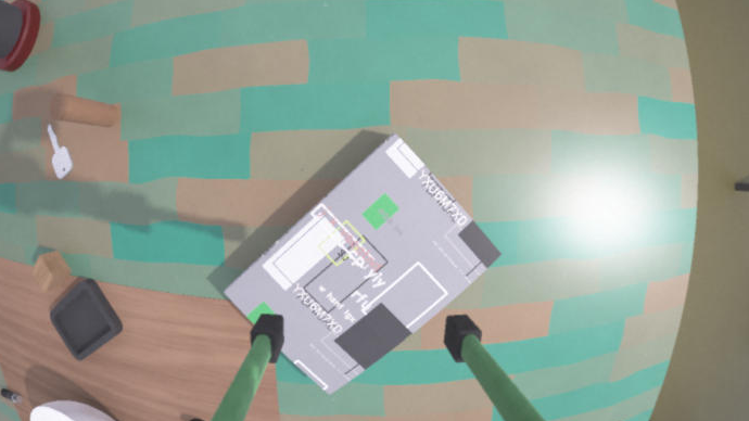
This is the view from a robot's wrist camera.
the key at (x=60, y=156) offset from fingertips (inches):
11.5 to the left, then 3.3 up, then 5.7 forward
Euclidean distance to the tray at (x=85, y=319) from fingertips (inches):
12.8
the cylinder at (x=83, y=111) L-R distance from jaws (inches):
8.5 to the left
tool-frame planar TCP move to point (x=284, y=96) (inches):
2.1 to the left, then 5.0 up
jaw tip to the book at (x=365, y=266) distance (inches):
4.3
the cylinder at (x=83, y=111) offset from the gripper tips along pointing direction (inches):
3.7
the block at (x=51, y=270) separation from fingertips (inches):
12.6
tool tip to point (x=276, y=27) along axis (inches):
5.2
